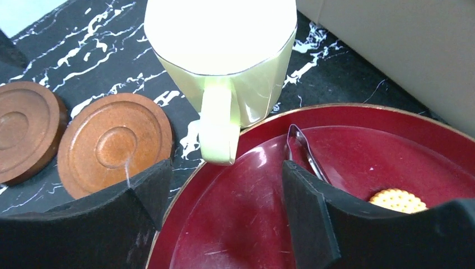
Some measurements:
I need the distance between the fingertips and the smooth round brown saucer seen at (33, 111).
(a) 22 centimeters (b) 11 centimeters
a
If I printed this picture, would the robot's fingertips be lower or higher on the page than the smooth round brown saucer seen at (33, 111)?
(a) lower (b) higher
a
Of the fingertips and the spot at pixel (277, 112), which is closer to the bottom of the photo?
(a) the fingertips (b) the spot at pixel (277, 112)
a
